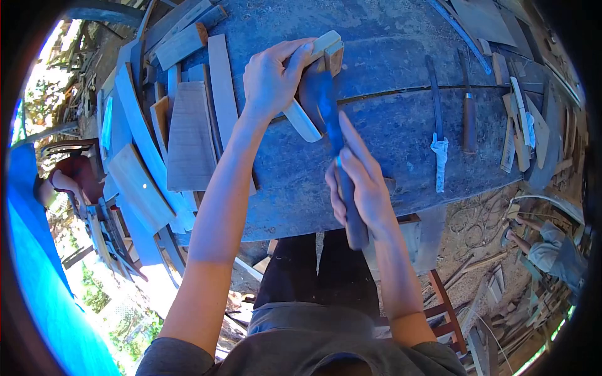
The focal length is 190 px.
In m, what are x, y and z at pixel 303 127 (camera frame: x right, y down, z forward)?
(0.001, -0.080, 0.244)

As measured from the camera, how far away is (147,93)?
0.386 meters

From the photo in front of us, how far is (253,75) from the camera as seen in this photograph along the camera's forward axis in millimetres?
203

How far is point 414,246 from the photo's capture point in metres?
0.608

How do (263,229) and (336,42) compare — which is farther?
(263,229)

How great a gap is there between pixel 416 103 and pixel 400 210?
243mm

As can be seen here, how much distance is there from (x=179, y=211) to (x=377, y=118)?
54.3 cm

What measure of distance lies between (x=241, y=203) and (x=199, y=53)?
1.378ft

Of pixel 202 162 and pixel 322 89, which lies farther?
pixel 202 162

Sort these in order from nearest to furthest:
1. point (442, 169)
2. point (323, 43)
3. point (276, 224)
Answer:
point (323, 43)
point (442, 169)
point (276, 224)

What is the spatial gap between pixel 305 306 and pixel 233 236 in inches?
10.54

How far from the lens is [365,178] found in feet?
0.737

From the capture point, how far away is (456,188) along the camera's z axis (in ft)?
1.178

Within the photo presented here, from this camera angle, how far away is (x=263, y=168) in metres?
0.417

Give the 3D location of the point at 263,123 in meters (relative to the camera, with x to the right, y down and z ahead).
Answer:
(-0.049, -0.079, 0.223)

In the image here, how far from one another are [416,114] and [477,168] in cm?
22.6

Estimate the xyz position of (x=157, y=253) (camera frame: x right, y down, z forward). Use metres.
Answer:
(-0.449, 0.202, 0.443)

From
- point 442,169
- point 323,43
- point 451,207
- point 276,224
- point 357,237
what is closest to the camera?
point 323,43

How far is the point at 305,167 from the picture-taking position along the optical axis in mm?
403

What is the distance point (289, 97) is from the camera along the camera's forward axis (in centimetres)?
22.0

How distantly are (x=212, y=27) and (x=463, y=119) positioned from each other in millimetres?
643

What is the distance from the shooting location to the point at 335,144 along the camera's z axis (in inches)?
9.86

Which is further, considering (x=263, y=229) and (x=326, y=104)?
(x=263, y=229)
